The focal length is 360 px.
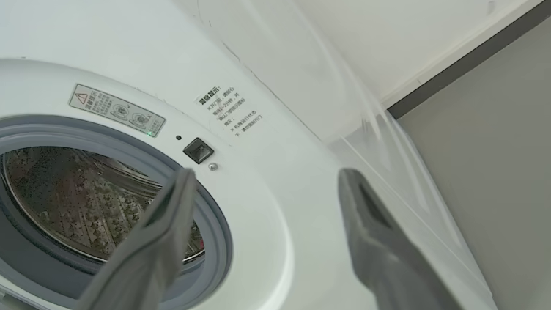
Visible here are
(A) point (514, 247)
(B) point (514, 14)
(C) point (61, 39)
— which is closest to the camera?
(C) point (61, 39)

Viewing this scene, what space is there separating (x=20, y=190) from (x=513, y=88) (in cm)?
93.8

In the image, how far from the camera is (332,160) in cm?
32.5

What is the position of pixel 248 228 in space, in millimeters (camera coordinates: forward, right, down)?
(404, -31, 83)

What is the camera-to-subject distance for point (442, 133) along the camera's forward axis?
83.2cm

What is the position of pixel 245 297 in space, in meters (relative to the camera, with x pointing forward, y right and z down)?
(0.483, -0.042, 0.193)

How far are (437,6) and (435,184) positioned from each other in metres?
0.398

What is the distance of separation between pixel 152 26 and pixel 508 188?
640 mm

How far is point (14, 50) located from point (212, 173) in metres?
0.194

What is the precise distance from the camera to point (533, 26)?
2.695 feet

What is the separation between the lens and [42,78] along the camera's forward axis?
0.302 meters

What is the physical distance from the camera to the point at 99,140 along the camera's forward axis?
0.337 metres

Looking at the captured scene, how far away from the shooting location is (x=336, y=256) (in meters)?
0.398

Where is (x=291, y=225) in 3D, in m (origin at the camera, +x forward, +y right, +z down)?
(0.369, 0.016, 0.072)

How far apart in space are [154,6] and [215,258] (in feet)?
0.957

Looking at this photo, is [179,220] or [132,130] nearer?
[179,220]

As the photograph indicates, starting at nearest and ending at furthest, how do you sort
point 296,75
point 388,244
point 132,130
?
1. point 388,244
2. point 132,130
3. point 296,75

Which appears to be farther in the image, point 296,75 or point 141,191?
point 141,191

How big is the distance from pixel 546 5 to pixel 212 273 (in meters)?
0.892

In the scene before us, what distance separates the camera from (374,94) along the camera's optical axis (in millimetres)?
941

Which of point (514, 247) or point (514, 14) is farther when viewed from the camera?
point (514, 14)

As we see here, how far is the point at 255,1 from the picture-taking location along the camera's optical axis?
0.441 m

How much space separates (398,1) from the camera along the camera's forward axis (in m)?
0.816
